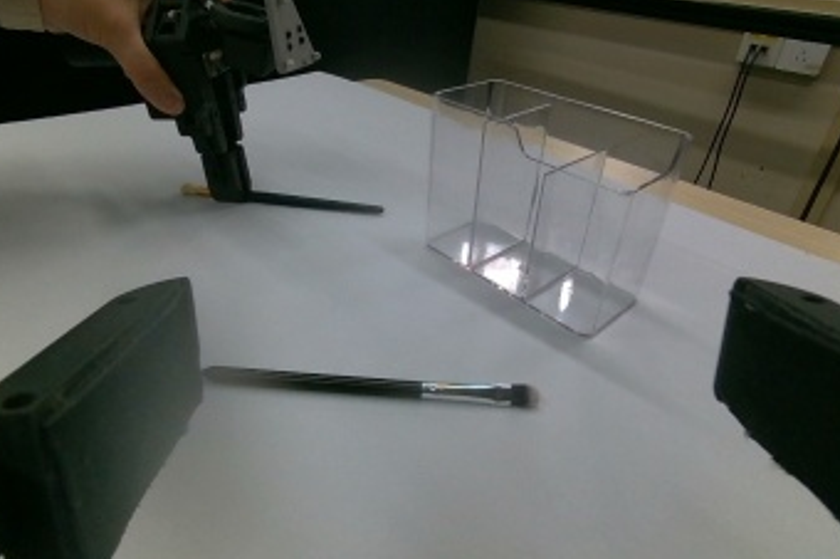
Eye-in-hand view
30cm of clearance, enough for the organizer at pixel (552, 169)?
Yes

